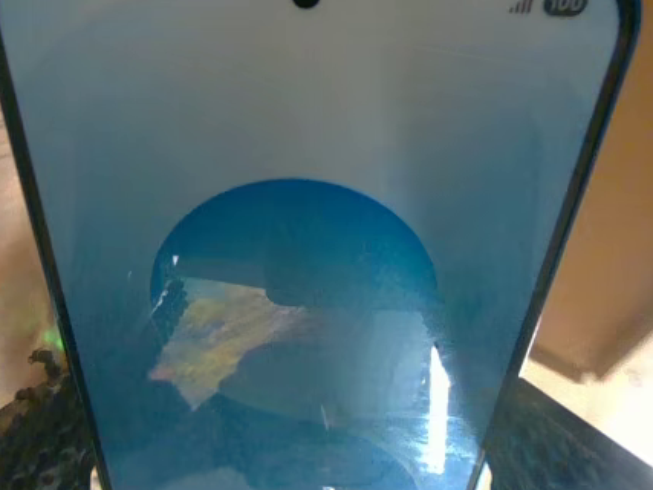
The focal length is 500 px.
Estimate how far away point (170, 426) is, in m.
0.090
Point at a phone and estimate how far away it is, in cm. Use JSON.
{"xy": [306, 120], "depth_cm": 6.5}
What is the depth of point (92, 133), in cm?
6.6
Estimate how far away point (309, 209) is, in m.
0.070
